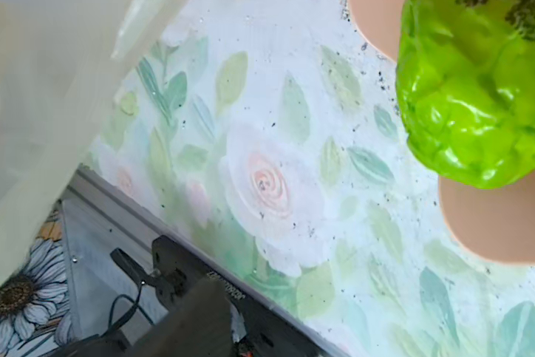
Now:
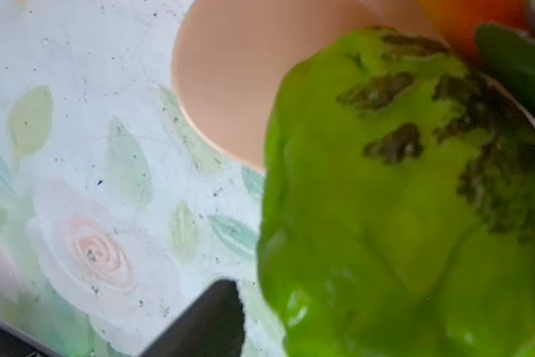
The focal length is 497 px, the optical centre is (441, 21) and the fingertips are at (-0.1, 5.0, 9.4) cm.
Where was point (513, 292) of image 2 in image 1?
out of view
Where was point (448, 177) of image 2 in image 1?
[501, 12]
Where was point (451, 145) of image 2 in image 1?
out of view
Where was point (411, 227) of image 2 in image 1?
[480, 37]
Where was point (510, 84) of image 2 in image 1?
out of view
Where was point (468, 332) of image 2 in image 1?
[509, 90]
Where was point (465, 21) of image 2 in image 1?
out of view
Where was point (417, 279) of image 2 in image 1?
[483, 62]
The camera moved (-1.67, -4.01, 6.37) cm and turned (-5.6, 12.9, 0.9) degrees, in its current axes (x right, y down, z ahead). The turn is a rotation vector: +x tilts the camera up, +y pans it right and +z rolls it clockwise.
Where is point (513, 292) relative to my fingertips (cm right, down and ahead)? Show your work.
Same point in image 1: out of view, so can't triangulate
Estimated depth: about 8.0 cm
Right of the camera: about 1.2 cm
Down from the camera: about 4.1 cm
From the fingertips = (right, down, depth) - fingertips = (1.2, 4.1, 8.0) - (-0.1, 5.0, 9.4) = (1.3, -0.9, -1.4) cm
Would the fingertips close on that exact spot? maybe
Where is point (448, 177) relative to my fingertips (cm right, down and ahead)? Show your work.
Same point in image 1: (501, 12)
Lens distortion: small
With the camera's turn undone = (501, 12) rotated by (5.6, -12.9, -0.9) degrees = (388, -37)
Shift in y = -37 - 177 = -214 px
Pixels from centre = -37 - 21 = -58 px
Depth = (focal length * move down - pixels from centre * move ahead) / shift = (497 * (-4.01) - (-58) * 6.37) / (-214) = (-1992.97 - (-369.46)) / (-214) = -1623.51 / (-214) = 7.6 cm
Right of the camera: about 0.1 cm
Down from the camera: about 2.2 cm
From the fingertips = (right, down, depth) - fingertips = (0.1, 2.2, 7.6) - (-0.1, 5.0, 9.4) = (0.2, -2.8, -1.8) cm
Would the fingertips close on that exact spot? no
